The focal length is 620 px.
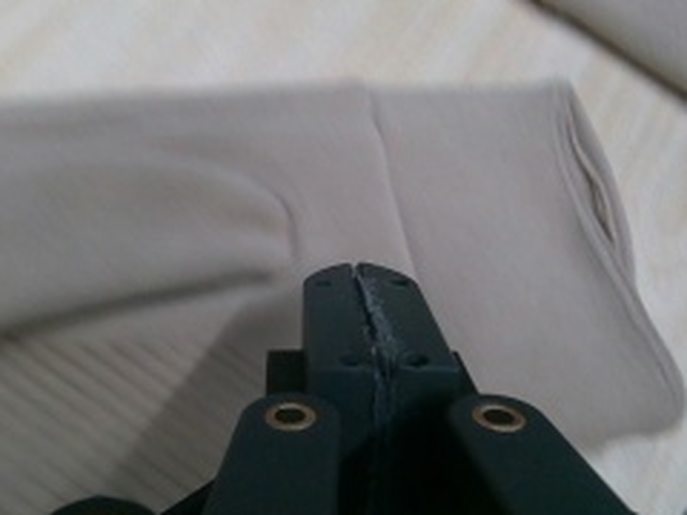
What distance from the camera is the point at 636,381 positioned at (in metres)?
0.141

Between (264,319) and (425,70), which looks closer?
(264,319)

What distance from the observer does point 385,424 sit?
77 millimetres

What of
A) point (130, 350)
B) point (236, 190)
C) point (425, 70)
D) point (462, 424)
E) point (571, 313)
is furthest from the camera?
point (425, 70)

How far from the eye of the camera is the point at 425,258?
0.128 metres

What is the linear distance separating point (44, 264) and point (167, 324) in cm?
2.1

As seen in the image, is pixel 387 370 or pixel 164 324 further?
pixel 164 324

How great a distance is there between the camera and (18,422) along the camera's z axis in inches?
3.41

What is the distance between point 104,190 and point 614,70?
0.147 metres

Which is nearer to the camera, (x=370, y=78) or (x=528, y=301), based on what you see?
(x=528, y=301)

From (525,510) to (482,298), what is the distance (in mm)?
73

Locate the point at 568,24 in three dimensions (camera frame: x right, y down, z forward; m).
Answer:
(0.065, -0.068, 0.186)

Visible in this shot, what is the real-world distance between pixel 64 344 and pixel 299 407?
4.5 centimetres

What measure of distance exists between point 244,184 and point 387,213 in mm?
30

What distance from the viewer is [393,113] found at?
0.150 metres

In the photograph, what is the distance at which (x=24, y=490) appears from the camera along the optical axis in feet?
0.273

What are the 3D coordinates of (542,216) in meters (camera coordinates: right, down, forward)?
(0.045, -0.009, 0.145)

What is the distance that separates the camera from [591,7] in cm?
18.5

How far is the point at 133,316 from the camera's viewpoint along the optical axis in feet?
0.322

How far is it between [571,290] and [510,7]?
0.088m

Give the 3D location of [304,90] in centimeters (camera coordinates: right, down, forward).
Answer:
(-1.0, -4.0, 15.1)

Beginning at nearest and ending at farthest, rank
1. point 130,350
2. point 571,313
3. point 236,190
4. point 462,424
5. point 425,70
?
point 462,424
point 130,350
point 236,190
point 571,313
point 425,70

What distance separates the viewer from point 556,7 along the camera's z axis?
0.608ft
